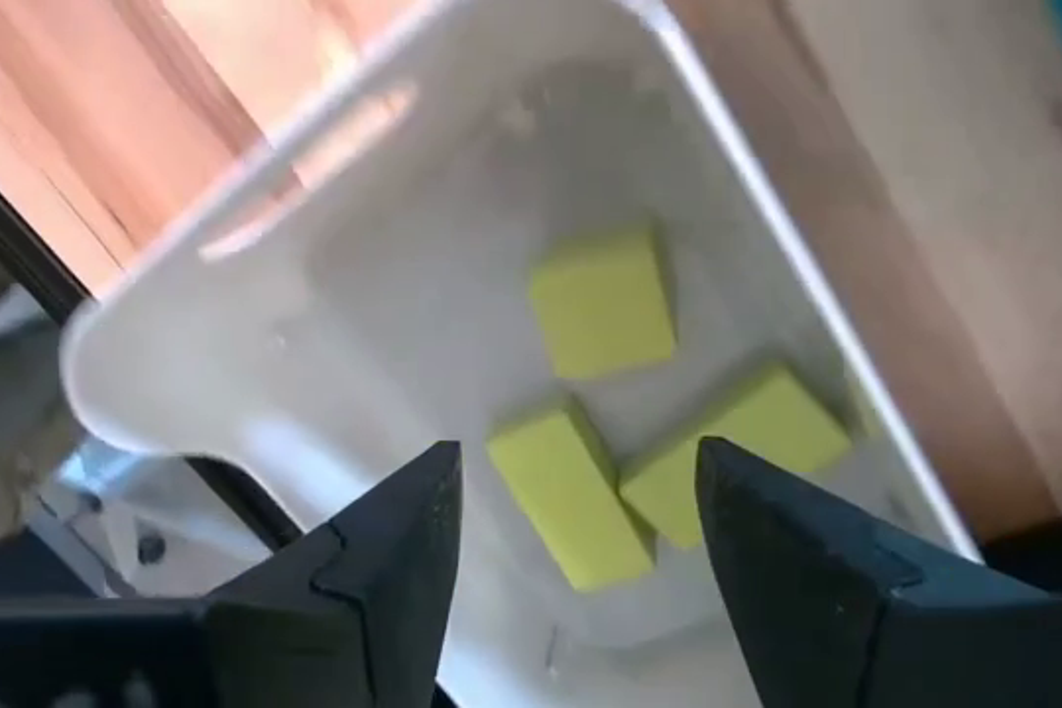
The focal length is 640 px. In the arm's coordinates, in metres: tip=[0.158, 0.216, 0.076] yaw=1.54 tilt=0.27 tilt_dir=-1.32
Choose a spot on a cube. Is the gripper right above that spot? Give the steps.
Cube: at (598, 284)
Spot straight below the gripper: (631, 328)
Error right in the image ~ -0.009 m
Error up in the image ~ 0.011 m
Image right, in the arm's axes = (cos(yaw), sin(yaw)) = (cos(1.54), sin(1.54)) = (0.031, 1.000)
Image up, in the arm's axes = (-sin(yaw), cos(yaw)) = (-1.000, 0.031)
Move = error right * image right + error up * image up = -0.009 * (0.031, 1.000) + 0.011 * (-1.000, 0.031) = (-0.011, -0.009) m
New position = tip + move = (0.158, 0.216) + (-0.011, -0.009) = (0.147, 0.207) m
Length of the move = sqrt((-0.011)**2 + (-0.009)**2) = 0.014 m
Lined up (within 0.02 m)? 0.014 < 0.02, so yes
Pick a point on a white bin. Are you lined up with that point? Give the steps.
White bin: at (305, 345)
Spot straight below the gripper: (631, 328)
Error right in the image ~ -0.106 m
Error up in the image ~ -0.023 m
Image right, in the arm's axes = (cos(yaw), sin(yaw)) = (cos(1.54), sin(1.54)) = (0.031, 1.000)
Image up, in the arm's axes = (-sin(yaw), cos(yaw)) = (-1.000, 0.031)
Move = error right * image right + error up * image up = -0.106 * (0.031, 1.000) + (-0.023) * (-1.000, 0.031) = (0.020, -0.107) m
New position = tip + move = (0.158, 0.216) + (0.020, -0.107) = (0.178, 0.109) m
Length of the move = sqrt(0.020**2 + (-0.107)**2) = 0.109 m
Lined up (within 0.02 m)? 0.109 >= 0.02, so no
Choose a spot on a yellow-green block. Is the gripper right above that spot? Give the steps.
Yellow-green block: at (545, 451)
Spot straight below the gripper: (631, 328)
Error right in the image ~ -0.025 m
Error up in the image ~ -0.048 m
Image right, in the arm's axes = (cos(yaw), sin(yaw)) = (cos(1.54), sin(1.54)) = (0.031, 1.000)
Image up, in the arm's axes = (-sin(yaw), cos(yaw)) = (-1.000, 0.031)
Move = error right * image right + error up * image up = -0.025 * (0.031, 1.000) + (-0.048) * (-1.000, 0.031) = (0.047, -0.026) m
New position = tip + move = (0.158, 0.216) + (0.047, -0.026) = (0.205, 0.190) m
Length of the move = sqrt(0.047**2 + (-0.026)**2) = 0.054 m
Lined up (within 0.02 m)? 0.054 >= 0.02, so no
